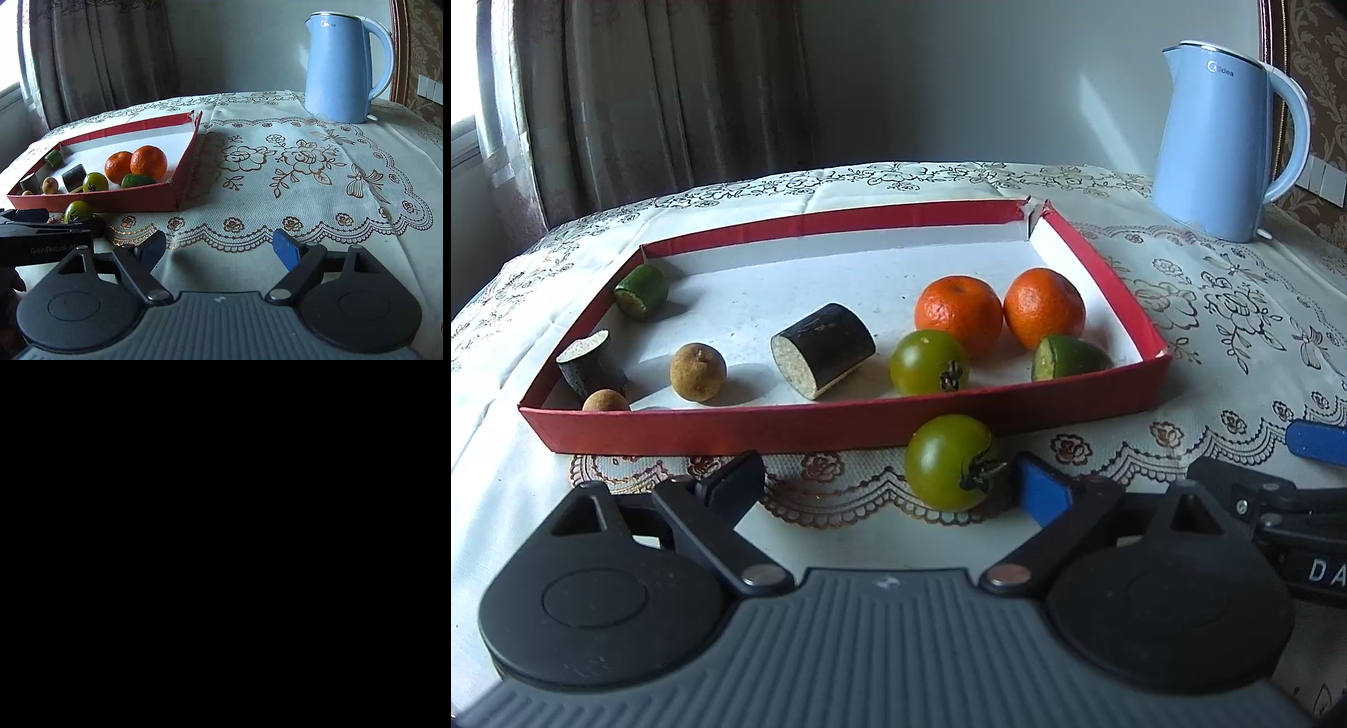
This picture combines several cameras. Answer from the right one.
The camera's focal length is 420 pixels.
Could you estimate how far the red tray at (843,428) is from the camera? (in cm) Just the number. 15.6
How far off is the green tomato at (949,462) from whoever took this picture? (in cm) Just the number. 13.0
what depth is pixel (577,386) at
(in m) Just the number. 0.177
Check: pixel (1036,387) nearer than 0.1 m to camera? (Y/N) N
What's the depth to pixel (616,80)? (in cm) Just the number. 53.5
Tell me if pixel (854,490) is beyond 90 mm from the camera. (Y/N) Y
